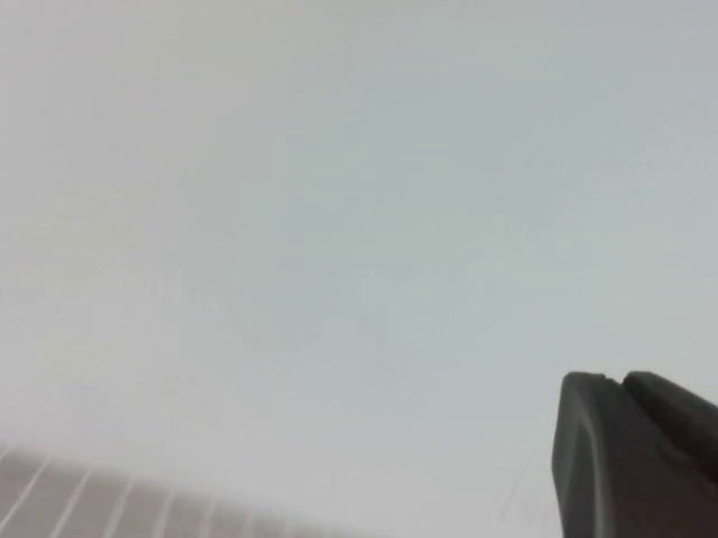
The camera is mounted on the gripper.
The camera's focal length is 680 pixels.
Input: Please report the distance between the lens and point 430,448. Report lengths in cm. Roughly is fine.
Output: About 80 centimeters.
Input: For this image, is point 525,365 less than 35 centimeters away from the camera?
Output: No.
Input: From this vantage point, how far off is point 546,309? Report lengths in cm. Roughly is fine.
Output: About 70 centimeters.
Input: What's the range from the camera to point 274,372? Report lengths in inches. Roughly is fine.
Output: About 29 inches.
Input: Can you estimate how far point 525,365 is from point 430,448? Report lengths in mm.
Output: About 158 millimeters.
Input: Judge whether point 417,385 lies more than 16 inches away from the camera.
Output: Yes.
